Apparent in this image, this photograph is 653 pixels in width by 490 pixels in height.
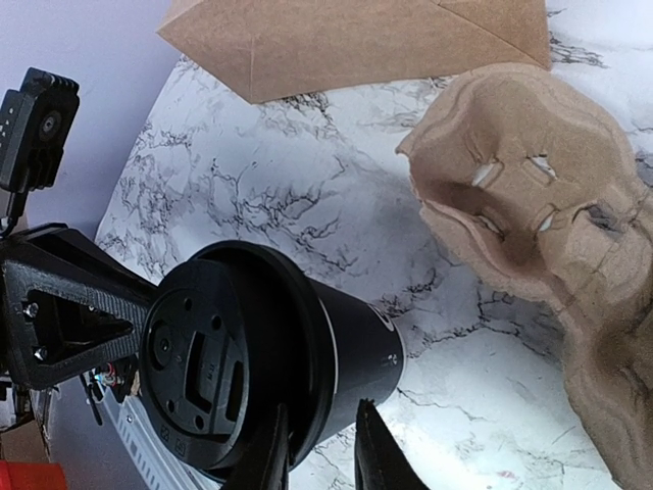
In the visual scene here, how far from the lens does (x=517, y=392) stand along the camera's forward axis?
0.479ft

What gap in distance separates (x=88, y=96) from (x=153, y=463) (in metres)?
0.52

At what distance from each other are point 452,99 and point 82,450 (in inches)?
26.15

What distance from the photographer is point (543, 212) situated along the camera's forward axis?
15.5 cm

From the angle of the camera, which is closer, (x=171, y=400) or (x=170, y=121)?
(x=171, y=400)

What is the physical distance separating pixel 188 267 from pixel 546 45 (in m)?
0.22

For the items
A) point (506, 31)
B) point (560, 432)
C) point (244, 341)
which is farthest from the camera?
point (506, 31)

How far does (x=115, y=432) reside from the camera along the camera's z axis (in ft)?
1.16

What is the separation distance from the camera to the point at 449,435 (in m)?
0.16

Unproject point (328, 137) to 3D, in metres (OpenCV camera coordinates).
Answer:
(0.008, -0.078, 0.257)

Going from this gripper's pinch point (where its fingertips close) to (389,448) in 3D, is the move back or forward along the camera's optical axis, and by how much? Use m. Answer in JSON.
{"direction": "back", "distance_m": 0.025}

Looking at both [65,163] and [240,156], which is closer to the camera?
[240,156]

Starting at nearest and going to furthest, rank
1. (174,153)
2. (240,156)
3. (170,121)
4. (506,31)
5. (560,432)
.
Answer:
(560,432) → (506,31) → (240,156) → (174,153) → (170,121)

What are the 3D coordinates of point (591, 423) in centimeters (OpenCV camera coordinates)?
(10.3, 6.8, 9.3)

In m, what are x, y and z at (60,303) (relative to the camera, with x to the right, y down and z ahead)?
(-0.124, 0.030, 0.137)

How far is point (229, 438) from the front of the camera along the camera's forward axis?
9.2cm

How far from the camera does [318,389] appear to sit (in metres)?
0.10

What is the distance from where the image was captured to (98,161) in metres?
0.49

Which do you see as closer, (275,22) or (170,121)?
(275,22)

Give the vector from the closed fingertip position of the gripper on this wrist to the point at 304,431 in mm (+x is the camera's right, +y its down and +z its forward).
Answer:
(-5, 8, 6)

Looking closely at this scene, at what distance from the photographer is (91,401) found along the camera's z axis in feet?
1.28

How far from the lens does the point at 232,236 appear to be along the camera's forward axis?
292mm

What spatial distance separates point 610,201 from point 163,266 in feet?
1.23

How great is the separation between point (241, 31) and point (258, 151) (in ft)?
0.36

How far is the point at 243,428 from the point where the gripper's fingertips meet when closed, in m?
0.02

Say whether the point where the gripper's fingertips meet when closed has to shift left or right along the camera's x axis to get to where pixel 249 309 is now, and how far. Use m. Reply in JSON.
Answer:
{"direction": "left", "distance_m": 0.021}

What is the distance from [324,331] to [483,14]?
0.18 meters
